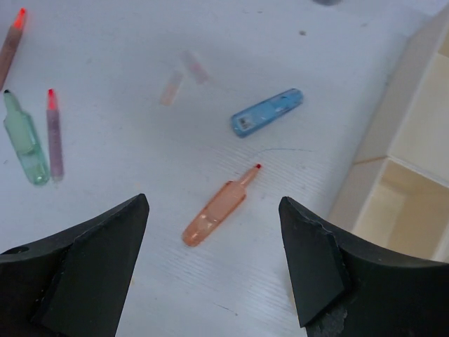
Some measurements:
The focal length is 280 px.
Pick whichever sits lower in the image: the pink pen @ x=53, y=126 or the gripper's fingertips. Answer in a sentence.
In the image, the gripper's fingertips appear lower than the pink pen @ x=53, y=126.
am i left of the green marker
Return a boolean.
False
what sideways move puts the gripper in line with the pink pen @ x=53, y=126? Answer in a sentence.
Seen from the wrist camera, the pink pen @ x=53, y=126 is offset from the fingertips by 7 inches left.
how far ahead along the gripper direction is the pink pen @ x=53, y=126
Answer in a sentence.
Moving straight along its axis, the tool tip reaches the level of the pink pen @ x=53, y=126 after 6 inches.
